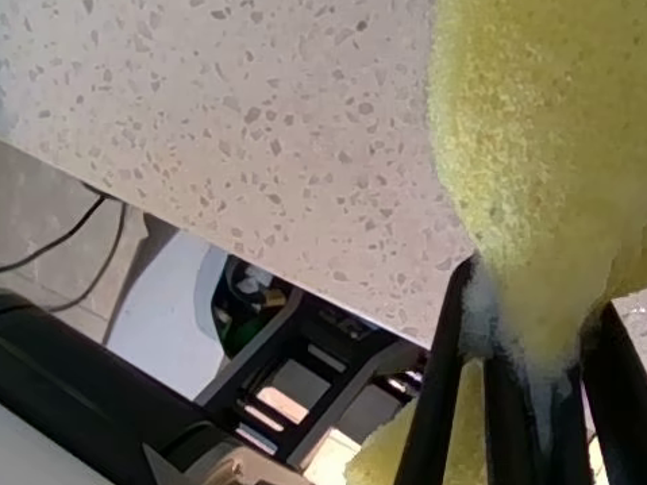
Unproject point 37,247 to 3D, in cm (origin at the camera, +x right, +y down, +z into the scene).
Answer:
(-46.7, 1.4, 152.2)

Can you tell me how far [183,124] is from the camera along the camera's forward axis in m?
0.263

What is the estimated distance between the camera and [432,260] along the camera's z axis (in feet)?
0.783

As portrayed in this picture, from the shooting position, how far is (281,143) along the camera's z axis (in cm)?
25.0

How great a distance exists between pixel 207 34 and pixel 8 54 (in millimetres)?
72

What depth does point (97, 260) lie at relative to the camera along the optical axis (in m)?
1.474

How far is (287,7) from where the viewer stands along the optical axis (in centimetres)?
23.8

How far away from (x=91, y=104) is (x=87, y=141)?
12 mm

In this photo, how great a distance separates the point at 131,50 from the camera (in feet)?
0.866

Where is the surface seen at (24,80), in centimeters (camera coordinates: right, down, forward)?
(-8.9, -4.9, 28.5)

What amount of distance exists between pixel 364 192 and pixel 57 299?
1.356 meters

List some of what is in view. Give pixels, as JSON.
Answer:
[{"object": "sponge", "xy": [626, 83]}]

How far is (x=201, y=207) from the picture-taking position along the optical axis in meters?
0.270

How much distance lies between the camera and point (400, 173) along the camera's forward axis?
23.7 centimetres
